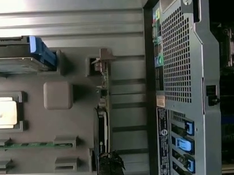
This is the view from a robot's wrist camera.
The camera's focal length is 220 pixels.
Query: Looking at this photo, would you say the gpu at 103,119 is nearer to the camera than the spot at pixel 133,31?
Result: Yes
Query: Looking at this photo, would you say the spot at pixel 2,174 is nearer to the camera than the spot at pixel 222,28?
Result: Yes
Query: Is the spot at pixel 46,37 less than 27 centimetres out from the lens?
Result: No
